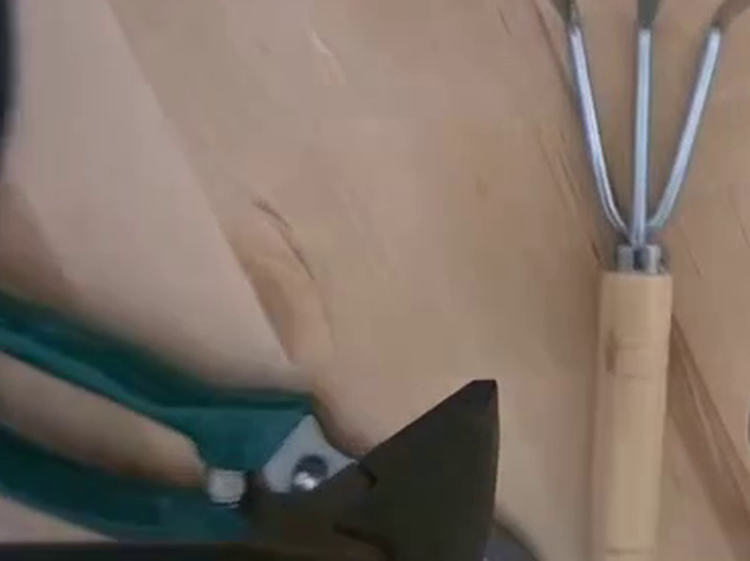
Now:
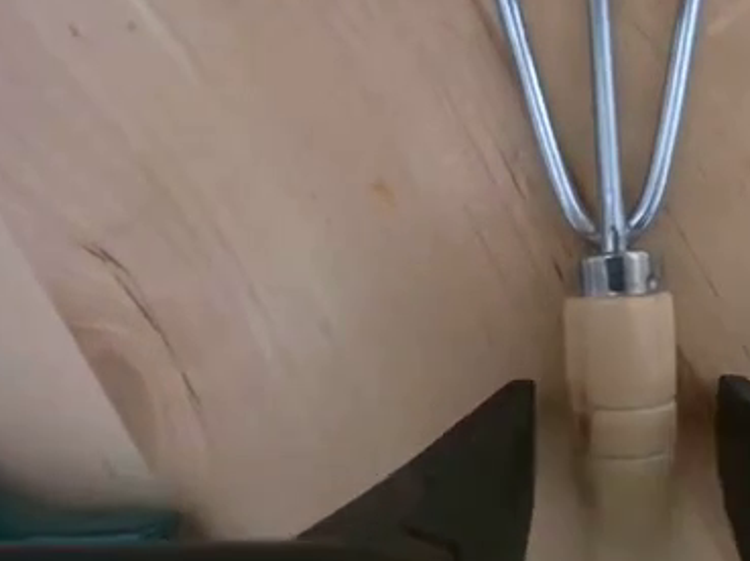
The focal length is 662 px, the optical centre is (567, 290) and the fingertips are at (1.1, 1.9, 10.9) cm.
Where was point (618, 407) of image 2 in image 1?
[635, 347]
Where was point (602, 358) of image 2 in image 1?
[626, 314]
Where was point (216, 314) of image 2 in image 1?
[349, 258]
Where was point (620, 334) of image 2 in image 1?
[639, 299]
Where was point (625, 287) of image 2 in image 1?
[643, 268]
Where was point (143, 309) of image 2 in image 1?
[295, 250]
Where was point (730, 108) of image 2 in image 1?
[721, 153]
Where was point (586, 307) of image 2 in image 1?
[617, 279]
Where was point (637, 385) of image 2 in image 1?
[647, 333]
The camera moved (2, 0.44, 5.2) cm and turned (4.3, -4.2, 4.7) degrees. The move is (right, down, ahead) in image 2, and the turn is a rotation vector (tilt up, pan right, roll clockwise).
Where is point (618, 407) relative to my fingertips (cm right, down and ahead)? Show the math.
Match in image 1: (635, 347)
Lens distortion: small
Without the rotation = (635, 347) rotated by (-4.3, 4.2, -4.7) degrees = (692, 390)
Disparity in x = 692 − 618 = 74 px
Pixels from centre = 692 − 567 = 125 px
Depth = (focal length × move right − pixels from centre × move ahead) ÷ disparity = (662 × 2 − 125 × 5.2) ÷ 74 = (1324 − 650) ÷ 74 = 674 ÷ 74 = 9.1 cm
Right of the camera = (x − centre x) × depth ÷ focal length = (618 − 567) × 9.1 ÷ 662 = 0.7 cm
Down from the camera = (y − centre y) × depth ÷ focal length = (407 − 290) × 9.1 ÷ 662 = 1.6 cm
Offset = (right, down, depth) − fingertips = (0.7, 1.6, 9.1) − (1.1, 1.9, 10.9) = (-0.4, -0.3, -1.8) cm
Between the fingers? yes
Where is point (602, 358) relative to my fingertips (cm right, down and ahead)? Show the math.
Match in image 1: (626, 314)
Lens distortion: small
Without the rotation = (626, 314) rotated by (-4.3, 4.2, -4.7) degrees = (680, 357)
Disparity in x = 680 − 602 = 78 px
Pixels from centre = 680 − 567 = 113 px
Depth = (focal length × move right − pixels from centre × move ahead) ÷ disparity = (662 × 2 − 113 × 5.2) ÷ 78 = (1324 − 587.6) ÷ 78 = 736.4 ÷ 78 = 9.4 cm
Right of the camera = (x − centre x) × depth ÷ focal length = (602 − 567) × 9.4 ÷ 662 = 0.5 cm
Down from the camera = (y − centre y) × depth ÷ focal length = (358 − 290) × 9.4 ÷ 662 = 1.0 cm
Offset = (right, down, depth) − fingertips = (0.5, 1.0, 9.4) − (1.1, 1.9, 10.9) = (-0.6, -0.9, -1.5) cm
Between the fingers? maybe
